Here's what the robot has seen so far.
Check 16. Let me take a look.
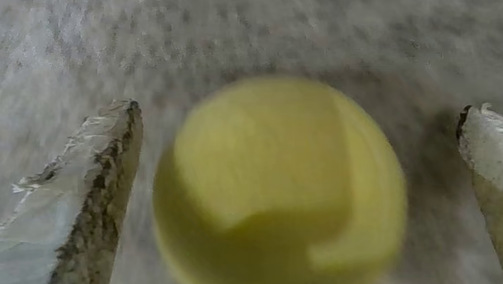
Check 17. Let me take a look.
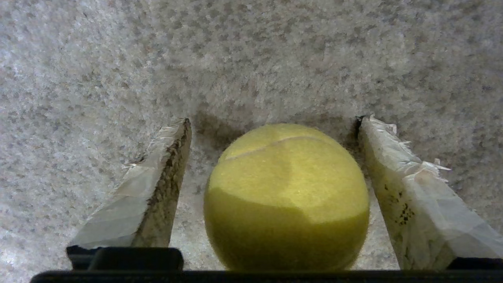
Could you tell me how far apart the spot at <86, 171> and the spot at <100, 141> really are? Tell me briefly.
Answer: Approximately 2.2 cm.
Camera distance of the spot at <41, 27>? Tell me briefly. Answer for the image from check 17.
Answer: I'd estimate 11.6 cm.
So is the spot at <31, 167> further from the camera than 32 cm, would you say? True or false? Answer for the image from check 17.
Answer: False.
